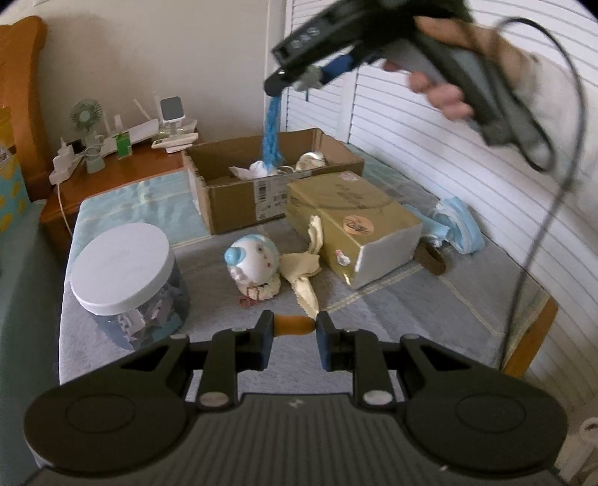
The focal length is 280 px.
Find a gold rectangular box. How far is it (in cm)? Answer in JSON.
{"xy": [355, 224], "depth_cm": 25.6}
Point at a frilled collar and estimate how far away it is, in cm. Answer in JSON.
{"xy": [264, 289], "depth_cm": 25.7}
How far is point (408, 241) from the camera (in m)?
0.27
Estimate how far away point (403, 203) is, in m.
0.39
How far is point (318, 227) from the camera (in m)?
0.28
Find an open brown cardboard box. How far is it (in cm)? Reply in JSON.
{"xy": [262, 187], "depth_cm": 31.3}
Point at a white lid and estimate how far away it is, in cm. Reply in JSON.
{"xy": [127, 284], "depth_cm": 17.9}
